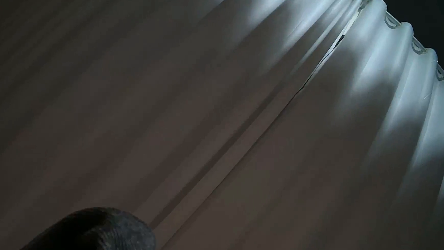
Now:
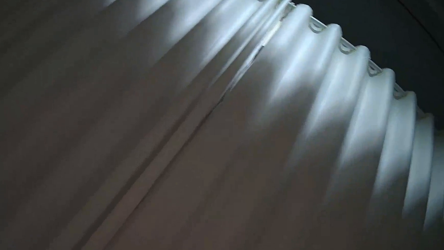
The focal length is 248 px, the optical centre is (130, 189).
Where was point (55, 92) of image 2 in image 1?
[134, 71]
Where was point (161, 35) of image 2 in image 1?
[242, 16]
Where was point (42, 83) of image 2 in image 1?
[121, 62]
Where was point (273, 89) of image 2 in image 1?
[354, 80]
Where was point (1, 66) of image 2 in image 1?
[79, 44]
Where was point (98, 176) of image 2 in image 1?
[175, 158]
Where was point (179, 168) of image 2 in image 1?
[259, 154]
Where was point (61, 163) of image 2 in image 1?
[139, 142]
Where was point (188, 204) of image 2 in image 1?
[265, 192]
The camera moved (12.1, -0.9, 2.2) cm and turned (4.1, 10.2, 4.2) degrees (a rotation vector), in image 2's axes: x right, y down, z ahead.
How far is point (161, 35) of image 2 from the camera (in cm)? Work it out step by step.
Match in image 1: (242, 16)
Lens distortion: too large to triangulate
Depth: about 119.7 cm
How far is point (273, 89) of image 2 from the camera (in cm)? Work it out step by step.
Match in image 1: (354, 80)
Lens distortion: too large to triangulate
Depth: about 115.3 cm
